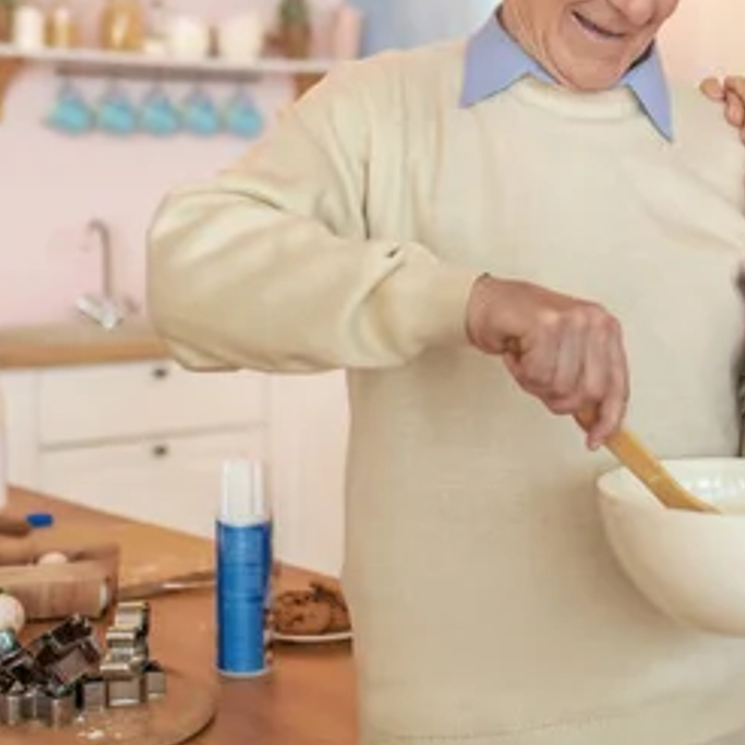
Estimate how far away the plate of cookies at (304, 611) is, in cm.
177.3
